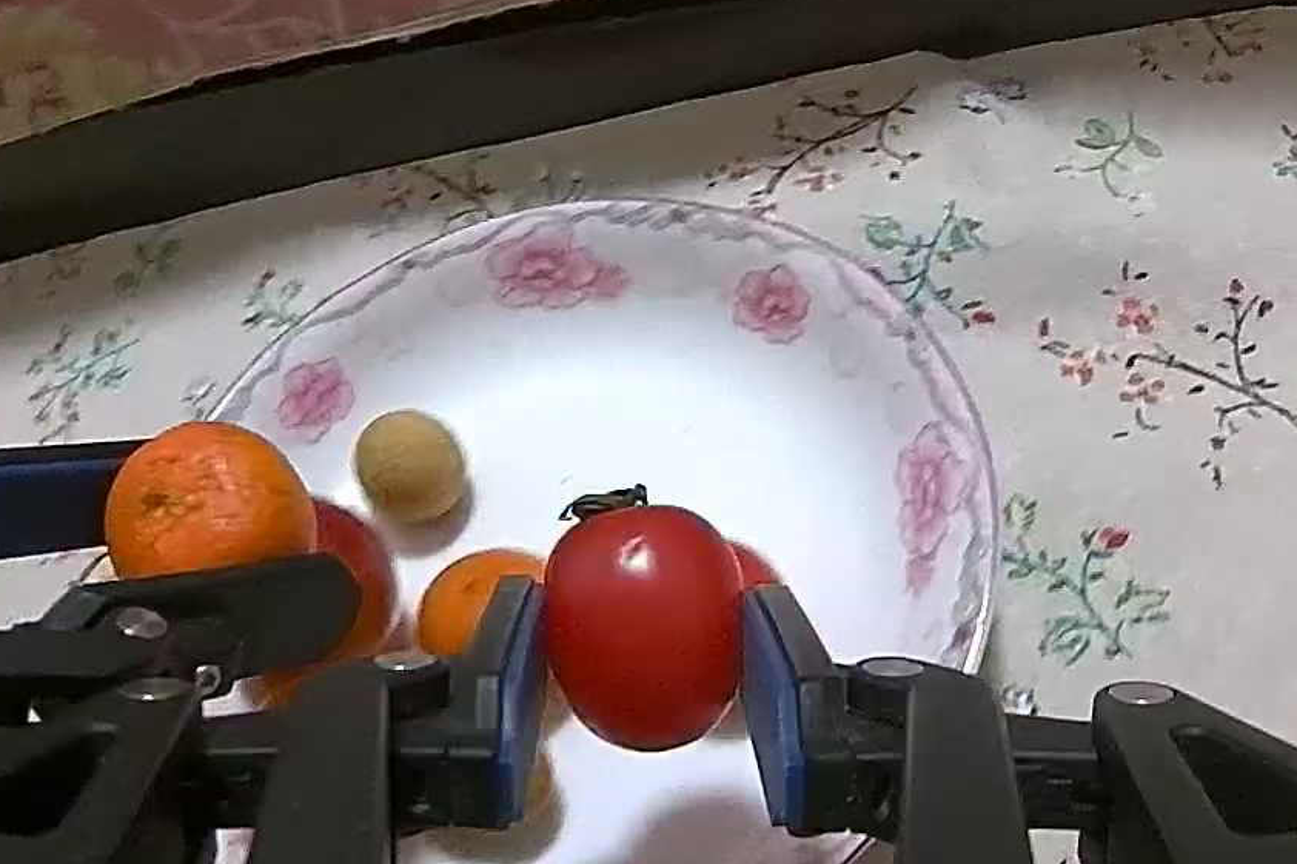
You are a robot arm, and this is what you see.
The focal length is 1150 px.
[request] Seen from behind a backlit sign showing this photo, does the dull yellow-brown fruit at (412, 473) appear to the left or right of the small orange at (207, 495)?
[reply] Left
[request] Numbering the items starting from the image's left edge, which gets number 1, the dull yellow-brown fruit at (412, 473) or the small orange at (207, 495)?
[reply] The small orange
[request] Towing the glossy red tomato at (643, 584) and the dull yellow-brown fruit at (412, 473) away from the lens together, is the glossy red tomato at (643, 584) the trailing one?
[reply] Yes
